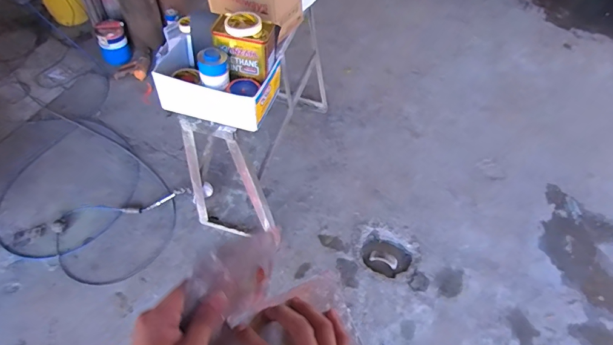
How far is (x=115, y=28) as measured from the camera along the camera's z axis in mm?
2502

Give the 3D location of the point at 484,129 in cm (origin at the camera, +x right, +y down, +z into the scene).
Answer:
(109.6, -26.3, 234.5)

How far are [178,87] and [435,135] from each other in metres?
1.545

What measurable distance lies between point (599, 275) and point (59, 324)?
2357 mm

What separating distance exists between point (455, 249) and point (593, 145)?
1.253 metres

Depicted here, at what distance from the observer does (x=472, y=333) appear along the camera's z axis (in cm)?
155.2

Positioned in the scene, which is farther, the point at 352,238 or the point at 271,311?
the point at 352,238

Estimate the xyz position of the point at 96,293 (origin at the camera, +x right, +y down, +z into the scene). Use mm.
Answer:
(-913, 527, 1649)

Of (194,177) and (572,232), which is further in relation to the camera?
(572,232)

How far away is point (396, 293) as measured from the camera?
5.383ft

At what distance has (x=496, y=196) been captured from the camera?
6.655ft

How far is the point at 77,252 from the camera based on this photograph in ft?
5.734

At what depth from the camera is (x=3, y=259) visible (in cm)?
169.9

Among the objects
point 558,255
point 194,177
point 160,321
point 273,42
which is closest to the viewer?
point 160,321

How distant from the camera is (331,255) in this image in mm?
1727

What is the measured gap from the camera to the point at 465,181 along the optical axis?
204.7cm

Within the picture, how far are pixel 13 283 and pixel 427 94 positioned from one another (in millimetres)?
2539

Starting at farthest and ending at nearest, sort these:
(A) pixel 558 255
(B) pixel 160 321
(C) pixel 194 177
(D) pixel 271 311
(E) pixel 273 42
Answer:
1. (A) pixel 558 255
2. (C) pixel 194 177
3. (E) pixel 273 42
4. (D) pixel 271 311
5. (B) pixel 160 321

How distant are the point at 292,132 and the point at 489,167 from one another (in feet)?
3.712

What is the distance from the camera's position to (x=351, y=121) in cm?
230.8

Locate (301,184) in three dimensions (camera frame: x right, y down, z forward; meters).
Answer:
(-0.024, 0.062, 1.986)

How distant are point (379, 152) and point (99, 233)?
1.489 m
